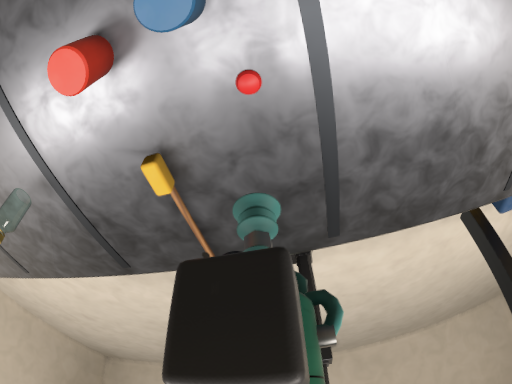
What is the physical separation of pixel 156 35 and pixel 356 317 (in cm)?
362.0

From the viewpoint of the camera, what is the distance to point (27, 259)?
572 mm

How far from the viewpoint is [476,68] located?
0.271 m

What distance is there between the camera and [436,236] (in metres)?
1.937

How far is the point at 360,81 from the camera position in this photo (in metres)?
0.302

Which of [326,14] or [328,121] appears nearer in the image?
[326,14]

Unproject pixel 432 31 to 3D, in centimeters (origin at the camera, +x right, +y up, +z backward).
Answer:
(23.3, 21.2, -24.6)

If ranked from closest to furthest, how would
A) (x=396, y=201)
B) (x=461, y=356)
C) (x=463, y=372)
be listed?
(x=396, y=201) → (x=463, y=372) → (x=461, y=356)

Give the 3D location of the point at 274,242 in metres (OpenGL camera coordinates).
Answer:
(0.036, -0.099, -0.509)

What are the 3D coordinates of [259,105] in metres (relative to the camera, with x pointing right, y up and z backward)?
(0.004, 0.111, -0.325)

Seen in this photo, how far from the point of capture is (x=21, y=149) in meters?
0.336

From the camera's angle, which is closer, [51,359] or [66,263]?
[66,263]

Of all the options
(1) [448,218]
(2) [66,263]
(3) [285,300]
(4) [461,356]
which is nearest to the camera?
(3) [285,300]

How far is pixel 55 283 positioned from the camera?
2377 millimetres

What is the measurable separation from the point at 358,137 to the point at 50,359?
6.279m

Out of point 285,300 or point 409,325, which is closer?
point 285,300

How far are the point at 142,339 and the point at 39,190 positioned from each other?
419.6cm

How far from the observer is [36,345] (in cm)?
318.8

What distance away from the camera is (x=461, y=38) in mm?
245

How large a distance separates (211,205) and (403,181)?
340mm

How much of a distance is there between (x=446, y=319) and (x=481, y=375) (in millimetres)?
1528

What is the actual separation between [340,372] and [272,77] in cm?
530.5

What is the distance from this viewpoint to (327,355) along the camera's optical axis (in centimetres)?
100.2
